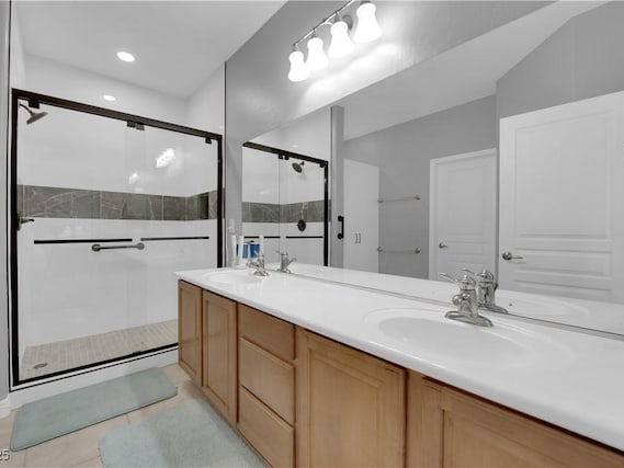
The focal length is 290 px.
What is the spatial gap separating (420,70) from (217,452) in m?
1.97

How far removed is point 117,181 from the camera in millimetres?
2670

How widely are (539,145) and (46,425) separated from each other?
2.59 metres

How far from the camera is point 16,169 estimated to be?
1.76m

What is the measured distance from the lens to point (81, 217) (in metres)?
2.48

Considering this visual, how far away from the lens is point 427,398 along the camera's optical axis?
671 millimetres

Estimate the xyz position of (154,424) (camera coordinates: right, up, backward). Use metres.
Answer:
(-0.87, -1.05, -1.57)

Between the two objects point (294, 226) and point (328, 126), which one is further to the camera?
point (294, 226)

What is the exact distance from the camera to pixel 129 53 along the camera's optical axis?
7.93 feet

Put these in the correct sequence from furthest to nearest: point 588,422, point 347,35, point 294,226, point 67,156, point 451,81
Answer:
1. point 67,156
2. point 294,226
3. point 347,35
4. point 451,81
5. point 588,422

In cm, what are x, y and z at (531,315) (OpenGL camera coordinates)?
(70, -26, -98)

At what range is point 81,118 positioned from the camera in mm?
2414

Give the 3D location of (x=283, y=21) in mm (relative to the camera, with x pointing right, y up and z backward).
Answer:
(-202, 1476, -2031)

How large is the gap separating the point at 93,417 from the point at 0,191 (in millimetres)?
1362

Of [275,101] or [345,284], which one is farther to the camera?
[275,101]

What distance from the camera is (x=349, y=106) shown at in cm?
154

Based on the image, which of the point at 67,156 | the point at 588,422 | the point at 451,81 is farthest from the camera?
the point at 67,156

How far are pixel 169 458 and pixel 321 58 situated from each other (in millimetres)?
2179

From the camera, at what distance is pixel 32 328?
87.9 inches

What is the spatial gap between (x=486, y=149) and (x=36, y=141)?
3125 mm

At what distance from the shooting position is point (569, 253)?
914 mm

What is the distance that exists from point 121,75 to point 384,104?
270 centimetres

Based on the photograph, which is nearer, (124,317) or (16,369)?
(16,369)
